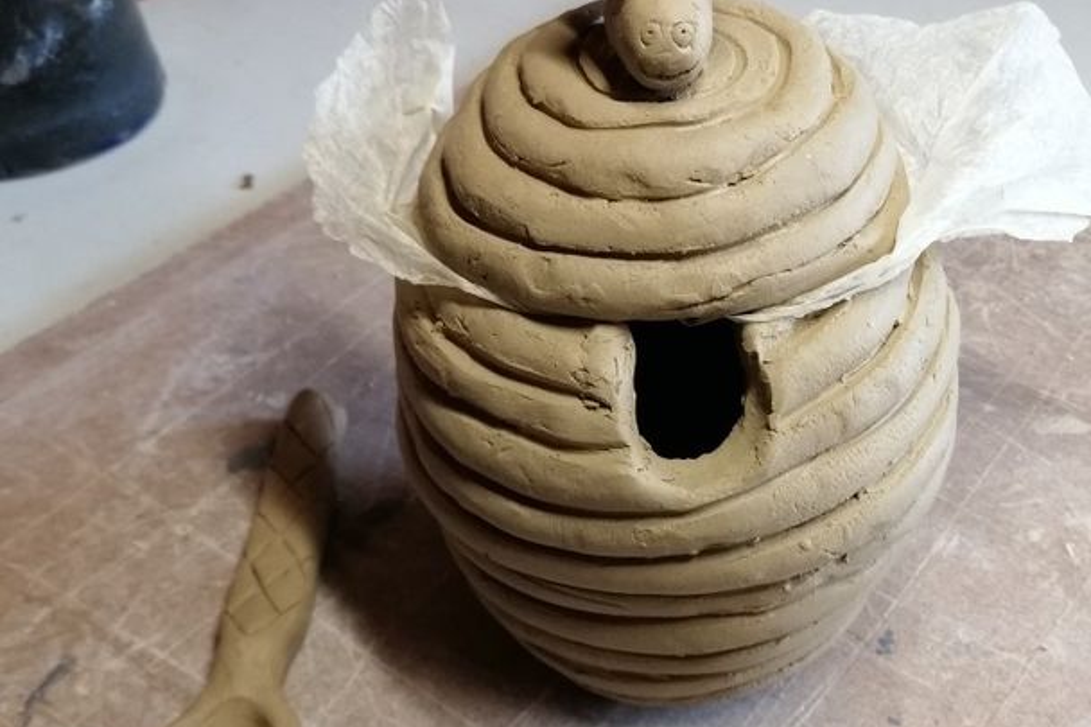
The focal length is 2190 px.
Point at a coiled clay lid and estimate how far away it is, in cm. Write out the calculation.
Location: (663, 137)
Edge pixels: (426, 237), (842, 61)
Size in pixels = √((842 - 426)² + (237 - 61)²) = 452 px
True size ≈ 8.3 cm
Depth = focal length · true size / size in pixels = 2190 · 8.3 / 452 = 40.2 cm
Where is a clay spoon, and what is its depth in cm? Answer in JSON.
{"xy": [250, 666], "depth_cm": 48.1}
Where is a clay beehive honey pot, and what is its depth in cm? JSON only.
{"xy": [688, 286], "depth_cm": 39.7}
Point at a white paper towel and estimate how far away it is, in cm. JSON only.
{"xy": [921, 81], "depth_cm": 48.4}
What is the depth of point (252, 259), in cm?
59.7
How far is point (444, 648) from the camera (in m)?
0.496
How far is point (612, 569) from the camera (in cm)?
41.6
